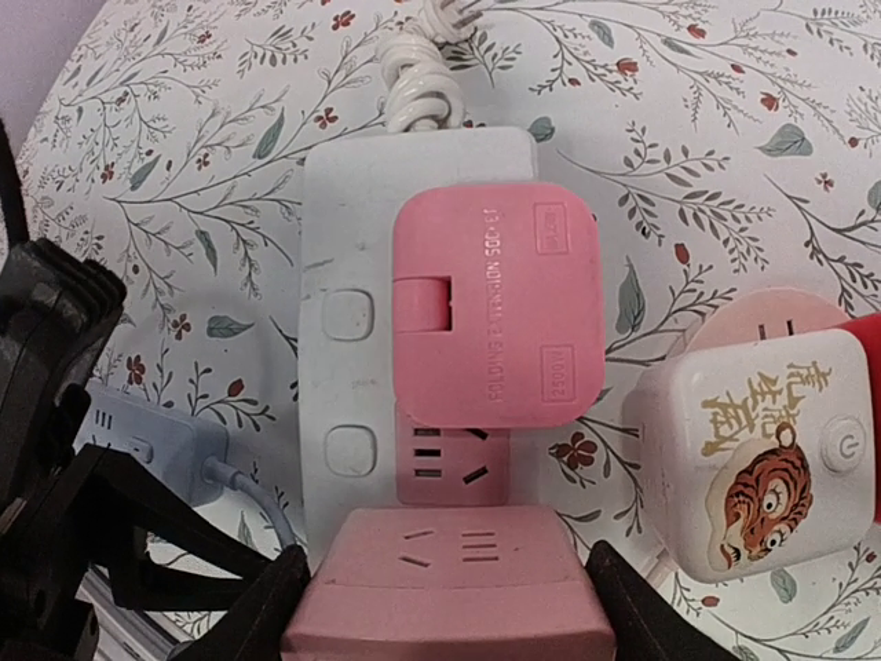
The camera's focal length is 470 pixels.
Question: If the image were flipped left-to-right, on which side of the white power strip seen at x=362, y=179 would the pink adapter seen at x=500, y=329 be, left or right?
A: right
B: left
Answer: B: left

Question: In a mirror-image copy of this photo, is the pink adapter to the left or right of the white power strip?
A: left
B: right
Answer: A: left

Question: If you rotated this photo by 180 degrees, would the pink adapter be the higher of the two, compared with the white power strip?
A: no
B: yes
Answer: B: yes

